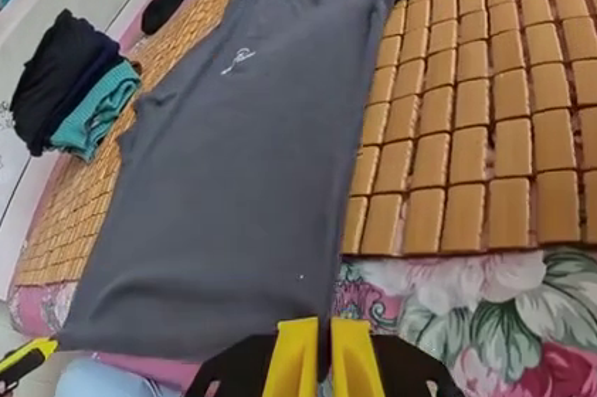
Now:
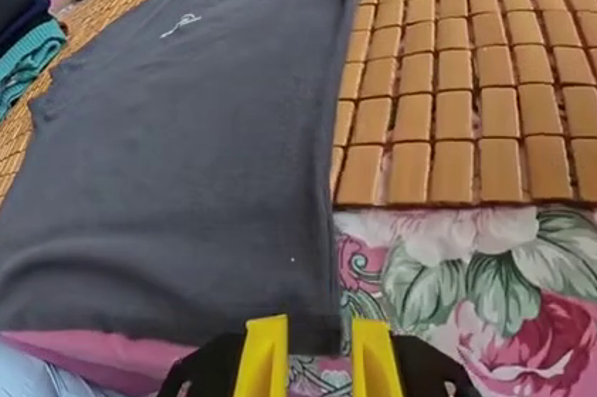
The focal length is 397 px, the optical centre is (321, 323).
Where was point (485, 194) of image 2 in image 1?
[493, 241]
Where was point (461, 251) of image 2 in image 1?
[468, 299]
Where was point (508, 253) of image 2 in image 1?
[512, 301]
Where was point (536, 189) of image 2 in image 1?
[544, 231]
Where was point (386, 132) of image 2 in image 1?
[405, 178]
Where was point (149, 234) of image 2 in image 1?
[213, 281]
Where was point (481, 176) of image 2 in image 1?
[490, 221]
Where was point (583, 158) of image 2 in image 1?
[595, 192]
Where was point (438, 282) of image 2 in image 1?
[446, 330]
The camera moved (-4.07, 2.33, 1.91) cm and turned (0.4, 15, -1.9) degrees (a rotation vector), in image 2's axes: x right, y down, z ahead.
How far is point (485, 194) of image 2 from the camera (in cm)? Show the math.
Match in image 1: (493, 241)
Lens distortion: too large to triangulate
Depth by eye ≈ 16.2 cm
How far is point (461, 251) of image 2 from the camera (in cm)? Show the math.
Match in image 1: (468, 299)
Lens distortion: too large to triangulate
Depth by eye ≈ 16.4 cm
